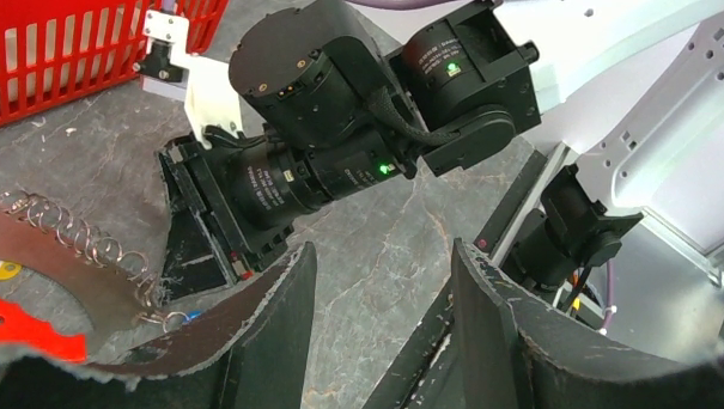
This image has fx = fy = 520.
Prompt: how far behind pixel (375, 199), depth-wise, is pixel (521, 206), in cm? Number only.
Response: 10.0

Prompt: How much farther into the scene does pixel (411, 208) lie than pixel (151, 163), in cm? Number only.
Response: 10.1

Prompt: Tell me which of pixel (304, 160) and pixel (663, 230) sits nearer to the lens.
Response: pixel (304, 160)

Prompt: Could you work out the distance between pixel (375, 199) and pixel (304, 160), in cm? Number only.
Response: 26.5

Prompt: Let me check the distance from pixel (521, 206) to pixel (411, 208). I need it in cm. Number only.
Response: 17.6

